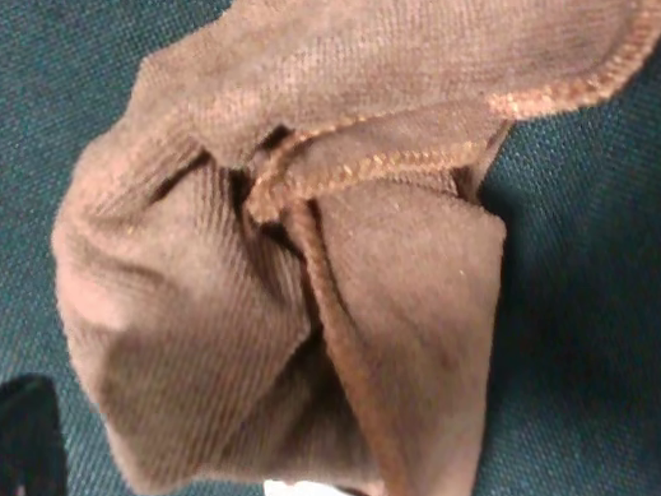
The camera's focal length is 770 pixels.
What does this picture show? A crumpled brown cloth with stitched edges lies on a dark teal woven surface.
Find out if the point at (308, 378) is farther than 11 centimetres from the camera yep
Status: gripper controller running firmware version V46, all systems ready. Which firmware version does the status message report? V46
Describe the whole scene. A brown, ribbed-looking cloth is bunched and folded in the middle of the view, with lighter orange-brown stitching along its edges. It rests on a dark blue-green woven surface. A dark shape shows at the lower left, and a small bit of something white peeks out at the bottom.
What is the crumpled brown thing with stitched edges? A cloth
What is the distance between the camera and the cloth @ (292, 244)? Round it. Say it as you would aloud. sixteen centimetres
